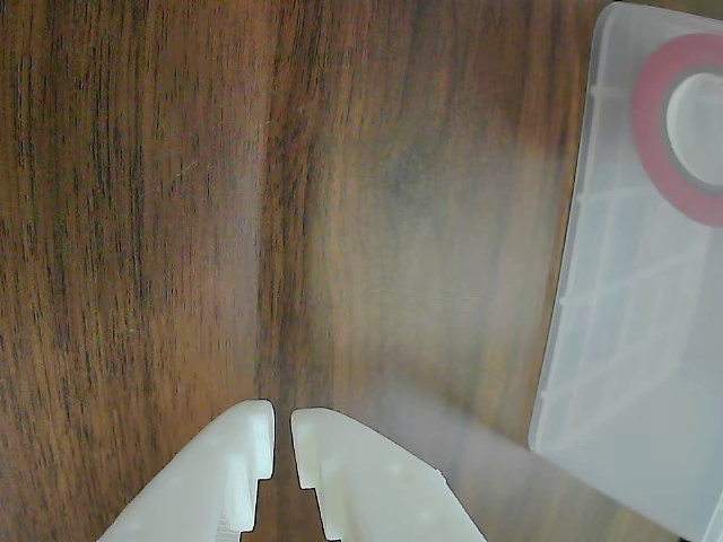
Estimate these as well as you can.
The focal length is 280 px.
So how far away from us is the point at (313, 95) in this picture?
It's about 12.1 cm away.

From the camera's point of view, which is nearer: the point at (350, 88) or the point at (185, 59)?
The point at (185, 59) is closer.

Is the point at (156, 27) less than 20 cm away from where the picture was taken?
Yes.

